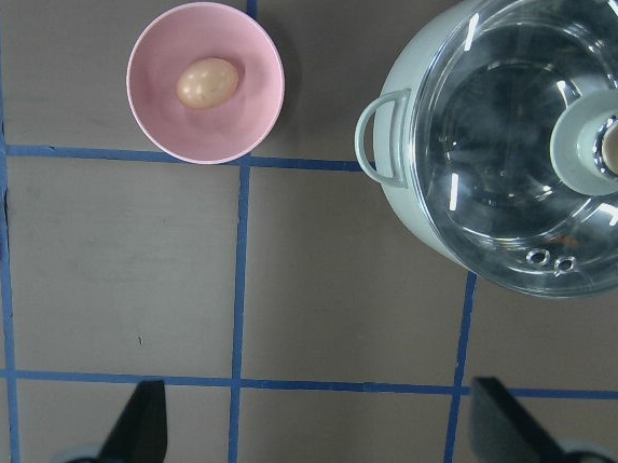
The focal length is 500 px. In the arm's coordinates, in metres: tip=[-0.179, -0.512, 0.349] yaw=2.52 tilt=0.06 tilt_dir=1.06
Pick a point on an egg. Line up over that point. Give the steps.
Egg: at (208, 81)
Where the gripper would land: (285, 212)
Gap right in the picture ~ -0.069 m
Gap up in the picture ~ 0.125 m
Picture right, in the arm's axes = (cos(yaw), sin(yaw)) = (cos(2.52), sin(2.52)) = (-0.813, 0.582)
Picture up, in the arm's axes = (-sin(yaw), cos(yaw)) = (-0.582, -0.813)
Move = gap right * picture right + gap up * picture up = -0.069 * (-0.813, 0.582) + 0.125 * (-0.582, -0.813) = (-0.017, -0.142) m
New position = tip + move = (-0.179, -0.512) + (-0.017, -0.142) = (-0.196, -0.654) m
Length of the move = sqrt((-0.017)**2 + (-0.142)**2) = 0.143 m
Lined up before the move (within 0.02 m)? 0.143 >= 0.02, so no
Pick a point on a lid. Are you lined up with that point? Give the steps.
Lid: at (499, 135)
Where the gripper would land: (285, 212)
Gap right in the picture ~ 0.184 m
Gap up in the picture ~ 0.076 m
Picture right, in the arm's axes = (cos(yaw), sin(yaw)) = (cos(2.52), sin(2.52)) = (-0.813, 0.582)
Picture up, in the arm's axes = (-sin(yaw), cos(yaw)) = (-0.582, -0.813)
Move = gap right * picture right + gap up * picture up = 0.184 * (-0.813, 0.582) + 0.076 * (-0.582, -0.813) = (-0.194, 0.045) m
New position = tip + move = (-0.179, -0.512) + (-0.194, 0.045) = (-0.373, -0.467) m
Length of the move = sqrt((-0.194)**2 + 0.045**2) = 0.199 m
Lined up (within 0.02 m)? 0.199 >= 0.02, so no
